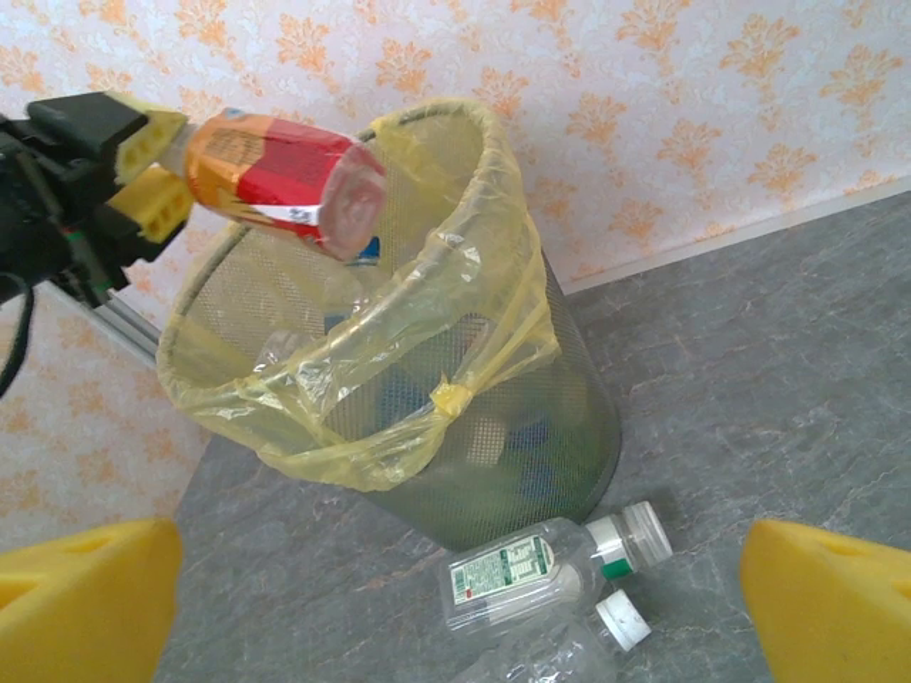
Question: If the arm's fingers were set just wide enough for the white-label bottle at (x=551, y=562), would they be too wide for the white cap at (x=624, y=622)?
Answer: yes

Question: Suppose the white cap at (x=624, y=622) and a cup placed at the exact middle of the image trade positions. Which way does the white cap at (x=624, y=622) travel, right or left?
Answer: left

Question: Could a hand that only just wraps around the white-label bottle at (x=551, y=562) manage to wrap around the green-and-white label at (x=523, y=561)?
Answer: yes

